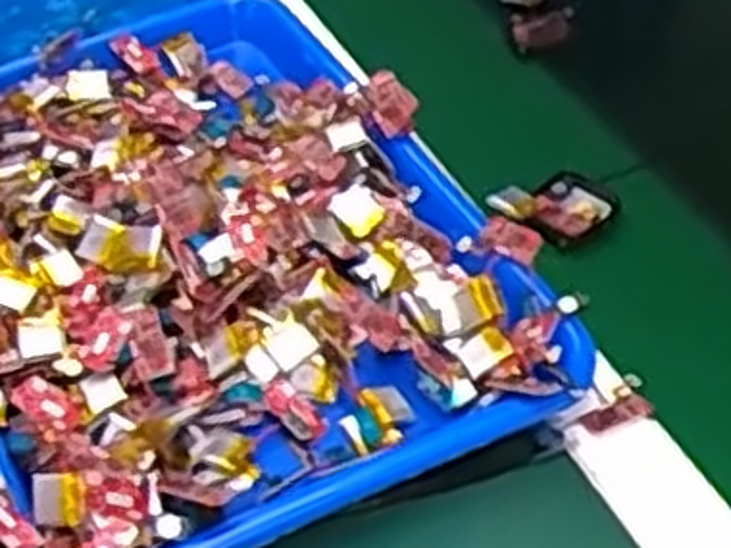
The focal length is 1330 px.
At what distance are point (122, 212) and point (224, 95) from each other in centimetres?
14.5

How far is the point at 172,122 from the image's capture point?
25.06 inches

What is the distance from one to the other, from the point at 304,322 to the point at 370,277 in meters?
0.046

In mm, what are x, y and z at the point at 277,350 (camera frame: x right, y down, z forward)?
(-37, 32, 560)

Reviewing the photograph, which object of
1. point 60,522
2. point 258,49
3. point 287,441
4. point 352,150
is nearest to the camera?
point 60,522

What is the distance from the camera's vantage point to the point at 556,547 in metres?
0.572

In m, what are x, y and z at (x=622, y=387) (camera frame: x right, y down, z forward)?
(0.108, 0.048, 0.583)

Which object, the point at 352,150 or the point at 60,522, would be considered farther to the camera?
the point at 352,150

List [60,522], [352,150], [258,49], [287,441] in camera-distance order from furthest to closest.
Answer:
[258,49]
[352,150]
[287,441]
[60,522]

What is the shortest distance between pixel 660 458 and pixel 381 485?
120mm

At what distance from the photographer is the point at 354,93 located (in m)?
0.655

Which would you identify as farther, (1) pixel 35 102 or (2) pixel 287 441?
(1) pixel 35 102

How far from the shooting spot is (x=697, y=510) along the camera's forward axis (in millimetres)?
544

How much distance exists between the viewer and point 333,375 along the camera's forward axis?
56.4 centimetres

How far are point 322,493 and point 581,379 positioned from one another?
0.116 m

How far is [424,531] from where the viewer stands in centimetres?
55.2

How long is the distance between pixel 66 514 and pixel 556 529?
205 mm

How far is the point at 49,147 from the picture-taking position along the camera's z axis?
0.637m

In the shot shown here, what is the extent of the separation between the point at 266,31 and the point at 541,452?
0.311m

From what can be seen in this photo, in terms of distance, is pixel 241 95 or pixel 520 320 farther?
pixel 241 95

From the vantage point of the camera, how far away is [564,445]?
1.826ft

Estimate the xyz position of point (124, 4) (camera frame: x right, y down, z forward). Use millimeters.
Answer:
(-144, -161, 779)

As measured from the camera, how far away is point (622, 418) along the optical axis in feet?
1.864
